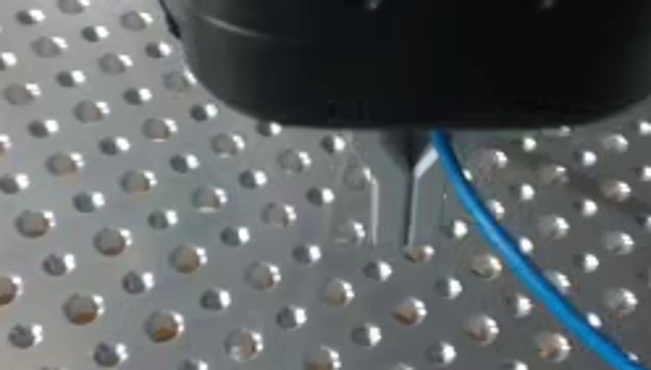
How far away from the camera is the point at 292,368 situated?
198 millimetres

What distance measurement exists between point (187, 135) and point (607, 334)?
0.132m

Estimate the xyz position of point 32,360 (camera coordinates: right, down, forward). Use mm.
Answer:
(-68, 41, 189)

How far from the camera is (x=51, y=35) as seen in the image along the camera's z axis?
0.248 metres

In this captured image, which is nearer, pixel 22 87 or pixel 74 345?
pixel 74 345

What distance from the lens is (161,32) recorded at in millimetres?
256

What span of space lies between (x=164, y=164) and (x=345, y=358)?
75 mm

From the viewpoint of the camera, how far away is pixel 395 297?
21.4 cm

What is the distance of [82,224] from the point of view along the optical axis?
212 mm

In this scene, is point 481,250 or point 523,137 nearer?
point 481,250

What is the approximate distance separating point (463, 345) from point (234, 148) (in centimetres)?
8.7

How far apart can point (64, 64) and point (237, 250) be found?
81 mm

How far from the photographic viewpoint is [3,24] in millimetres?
247

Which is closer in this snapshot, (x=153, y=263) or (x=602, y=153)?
(x=153, y=263)

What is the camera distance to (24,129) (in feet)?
0.742

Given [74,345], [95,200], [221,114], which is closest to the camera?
[74,345]

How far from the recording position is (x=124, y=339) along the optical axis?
0.641 ft

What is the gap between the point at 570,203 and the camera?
244 millimetres

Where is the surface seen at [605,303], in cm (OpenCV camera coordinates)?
(7.9, 3.4, 22.4)

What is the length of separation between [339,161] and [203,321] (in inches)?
2.58

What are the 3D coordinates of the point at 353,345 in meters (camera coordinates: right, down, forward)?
(0.007, 0.041, 0.204)

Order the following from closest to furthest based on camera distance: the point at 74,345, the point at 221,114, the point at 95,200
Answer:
the point at 74,345 → the point at 95,200 → the point at 221,114
